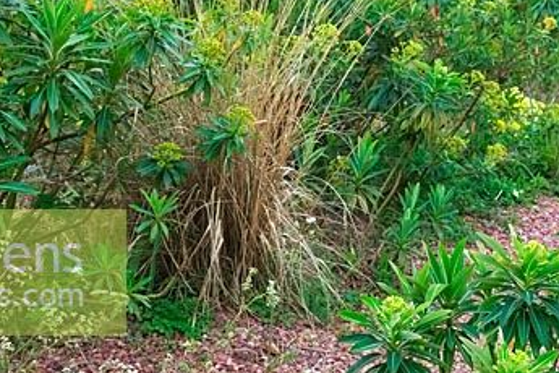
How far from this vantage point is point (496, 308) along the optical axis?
2.02 meters

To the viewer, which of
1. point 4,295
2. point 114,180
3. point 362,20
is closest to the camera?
point 4,295

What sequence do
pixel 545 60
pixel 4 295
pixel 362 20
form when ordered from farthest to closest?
pixel 545 60 > pixel 362 20 > pixel 4 295

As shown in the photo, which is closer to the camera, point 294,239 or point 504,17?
point 294,239

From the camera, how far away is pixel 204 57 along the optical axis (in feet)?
10.7

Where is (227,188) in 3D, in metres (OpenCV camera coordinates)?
(-0.17, 0.01, 3.60)

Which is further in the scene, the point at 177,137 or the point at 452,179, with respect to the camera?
the point at 452,179

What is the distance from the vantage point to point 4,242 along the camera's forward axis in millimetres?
2690

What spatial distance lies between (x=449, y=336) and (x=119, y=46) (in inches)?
58.1

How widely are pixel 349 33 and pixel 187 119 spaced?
1.03 meters

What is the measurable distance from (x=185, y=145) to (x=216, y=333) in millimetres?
625

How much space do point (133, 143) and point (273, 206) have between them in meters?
0.51

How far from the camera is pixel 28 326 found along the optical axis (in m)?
2.89

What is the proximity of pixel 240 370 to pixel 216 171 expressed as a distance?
67 centimetres

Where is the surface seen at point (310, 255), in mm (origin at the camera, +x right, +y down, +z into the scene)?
(107, 236, 3700)

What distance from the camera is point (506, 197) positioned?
15.9 ft

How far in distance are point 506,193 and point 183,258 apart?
5.97ft

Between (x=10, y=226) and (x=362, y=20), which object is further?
(x=362, y=20)

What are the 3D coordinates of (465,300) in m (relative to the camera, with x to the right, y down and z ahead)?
(0.37, 0.23, 2.10)

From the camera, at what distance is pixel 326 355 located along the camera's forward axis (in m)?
3.49

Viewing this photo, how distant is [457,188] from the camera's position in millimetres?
4637

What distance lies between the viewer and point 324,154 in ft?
13.9

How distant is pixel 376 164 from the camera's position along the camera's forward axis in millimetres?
4341
